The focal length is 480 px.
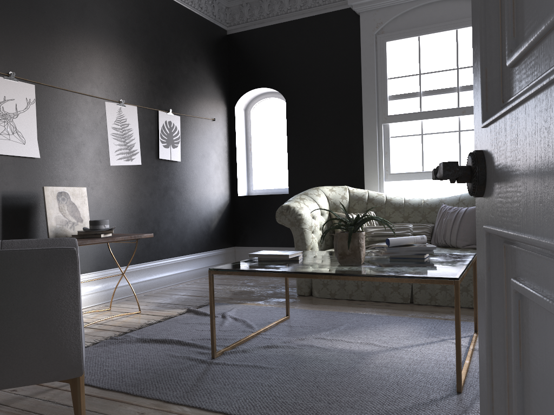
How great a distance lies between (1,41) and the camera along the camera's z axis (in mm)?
3963

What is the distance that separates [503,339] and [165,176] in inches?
210

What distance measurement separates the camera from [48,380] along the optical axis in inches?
76.5

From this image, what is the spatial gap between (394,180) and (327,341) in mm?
3257

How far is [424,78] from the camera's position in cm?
576

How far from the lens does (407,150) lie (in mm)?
5941

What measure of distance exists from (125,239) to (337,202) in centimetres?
242

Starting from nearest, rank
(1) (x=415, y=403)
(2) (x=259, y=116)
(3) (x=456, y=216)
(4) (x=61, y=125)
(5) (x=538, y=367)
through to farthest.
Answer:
(5) (x=538, y=367)
(1) (x=415, y=403)
(4) (x=61, y=125)
(3) (x=456, y=216)
(2) (x=259, y=116)

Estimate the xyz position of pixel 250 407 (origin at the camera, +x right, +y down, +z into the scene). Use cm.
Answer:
(-12, 89, 223)

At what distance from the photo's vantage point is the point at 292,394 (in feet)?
7.77

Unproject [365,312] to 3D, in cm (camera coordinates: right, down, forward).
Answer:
(75, 81, 407)

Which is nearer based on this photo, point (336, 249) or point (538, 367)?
point (538, 367)

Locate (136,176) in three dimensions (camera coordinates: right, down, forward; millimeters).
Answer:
(-1566, -446, 5331)

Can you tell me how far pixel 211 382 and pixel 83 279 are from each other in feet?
8.53

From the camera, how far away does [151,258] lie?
554 centimetres

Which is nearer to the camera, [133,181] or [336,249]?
[336,249]

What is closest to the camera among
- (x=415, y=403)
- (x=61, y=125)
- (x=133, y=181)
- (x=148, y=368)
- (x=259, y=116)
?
(x=415, y=403)

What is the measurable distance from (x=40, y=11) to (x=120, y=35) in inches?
38.5

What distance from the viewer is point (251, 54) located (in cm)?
690

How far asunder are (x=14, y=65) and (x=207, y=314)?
2.67 metres

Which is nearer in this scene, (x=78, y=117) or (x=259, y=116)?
(x=78, y=117)

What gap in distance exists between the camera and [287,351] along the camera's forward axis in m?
3.05

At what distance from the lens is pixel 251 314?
4.10 m
